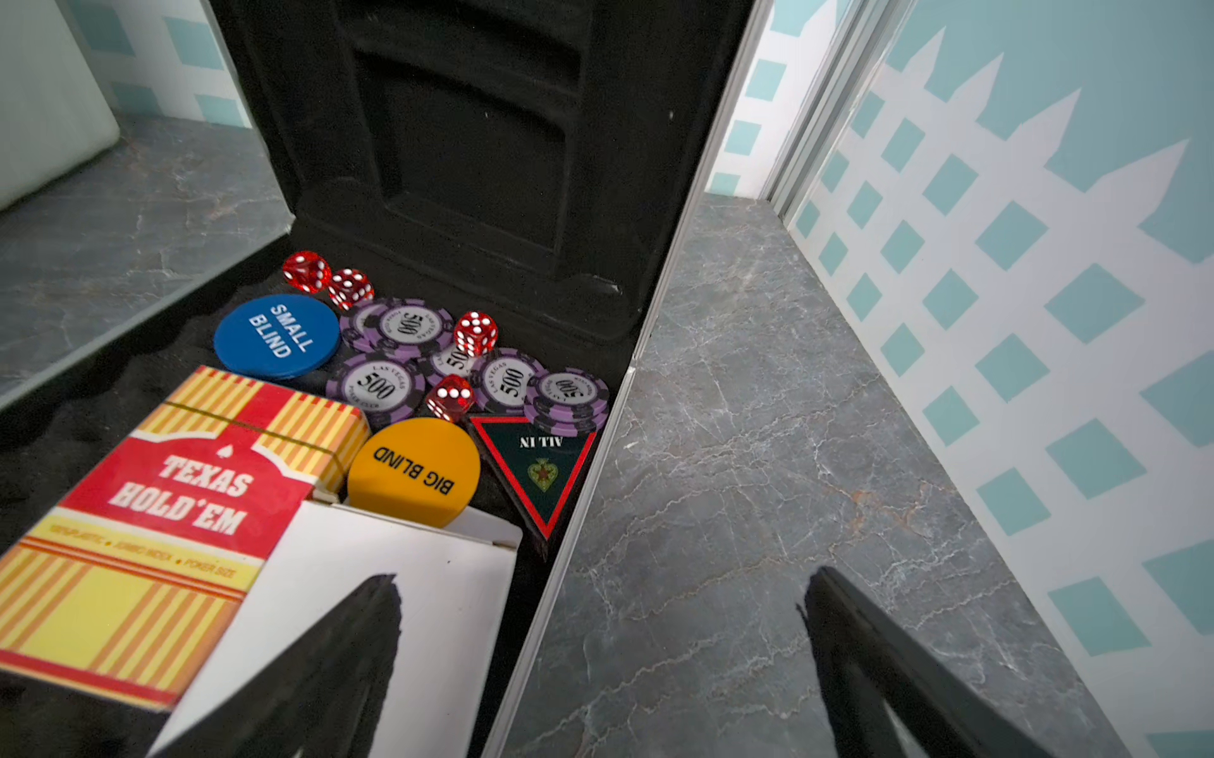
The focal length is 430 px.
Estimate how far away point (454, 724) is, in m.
0.115
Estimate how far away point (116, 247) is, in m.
0.245
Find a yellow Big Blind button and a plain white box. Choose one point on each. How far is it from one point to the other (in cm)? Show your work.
Yellow Big Blind button: at (413, 471), depth ~ 17.0 cm
Plain white box: at (437, 613), depth ~ 12.9 cm
Difference in the image plane ~ 4.0 cm
Depth difference = 17.0 - 12.9 = 4.1 cm
Straight-line distance = sqrt(difference in the image plane**2 + depth difference**2) = sqrt(4.0**2 + 4.1**2) = 5.7 cm
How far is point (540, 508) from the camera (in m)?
0.167
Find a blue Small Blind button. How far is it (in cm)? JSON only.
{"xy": [275, 334], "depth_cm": 20.1}
